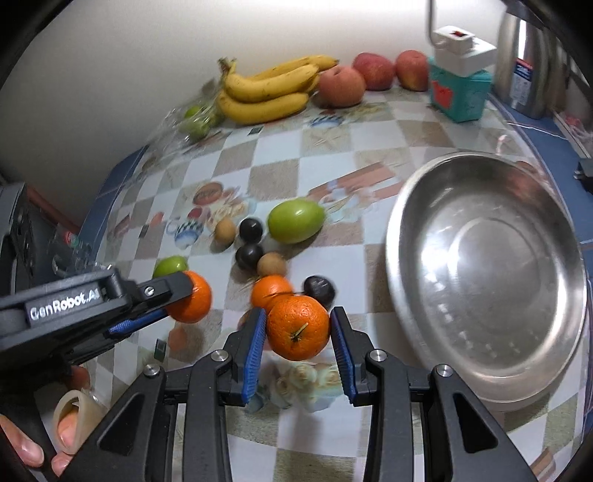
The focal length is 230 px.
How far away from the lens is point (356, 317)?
0.174m

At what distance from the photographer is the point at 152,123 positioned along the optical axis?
456mm

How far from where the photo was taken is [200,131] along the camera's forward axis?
36.0cm

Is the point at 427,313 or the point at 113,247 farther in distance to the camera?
the point at 113,247

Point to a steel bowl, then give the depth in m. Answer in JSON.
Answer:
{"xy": [481, 259], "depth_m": 0.155}

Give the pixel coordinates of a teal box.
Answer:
[460, 92]

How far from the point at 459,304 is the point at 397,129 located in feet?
0.737

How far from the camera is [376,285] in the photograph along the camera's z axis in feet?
0.588

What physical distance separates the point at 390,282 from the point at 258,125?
1.074 ft

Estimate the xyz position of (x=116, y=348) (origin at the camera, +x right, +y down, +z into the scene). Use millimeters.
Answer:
(-264, 137, 236)

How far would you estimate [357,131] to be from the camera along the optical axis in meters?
0.258

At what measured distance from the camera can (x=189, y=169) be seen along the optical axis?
0.336 m

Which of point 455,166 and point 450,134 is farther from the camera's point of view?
point 450,134

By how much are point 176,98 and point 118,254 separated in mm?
394

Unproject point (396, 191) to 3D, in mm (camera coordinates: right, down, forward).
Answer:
(102, -65, 208)

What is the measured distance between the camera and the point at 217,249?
246 millimetres

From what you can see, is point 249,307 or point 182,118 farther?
point 182,118

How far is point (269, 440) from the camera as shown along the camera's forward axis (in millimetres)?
146

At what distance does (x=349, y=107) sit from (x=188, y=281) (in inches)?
12.75

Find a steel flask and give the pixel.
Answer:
(526, 59)
